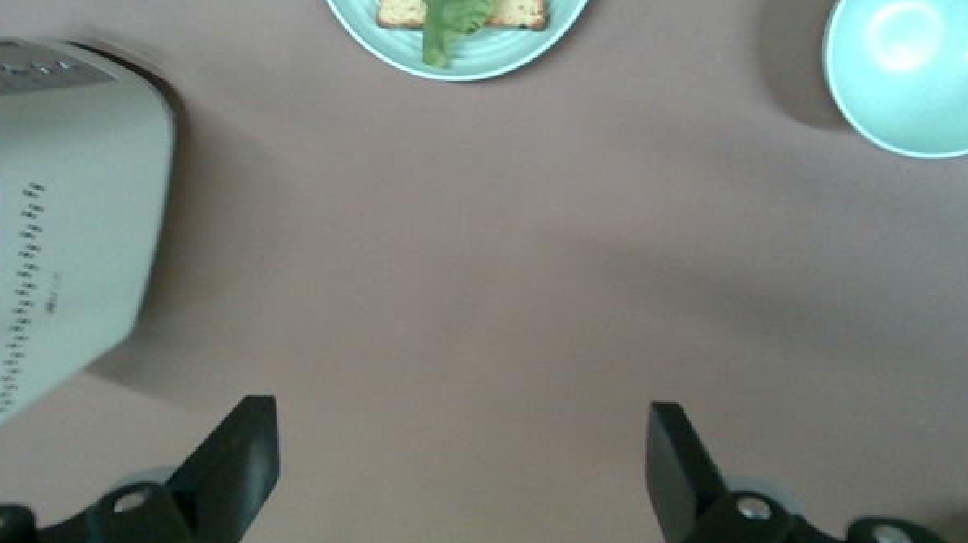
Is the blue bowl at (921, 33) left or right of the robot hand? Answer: right
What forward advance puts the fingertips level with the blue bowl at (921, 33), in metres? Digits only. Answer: 0.252
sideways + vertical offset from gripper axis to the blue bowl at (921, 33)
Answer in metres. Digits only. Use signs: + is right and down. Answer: (0.280, -0.147)
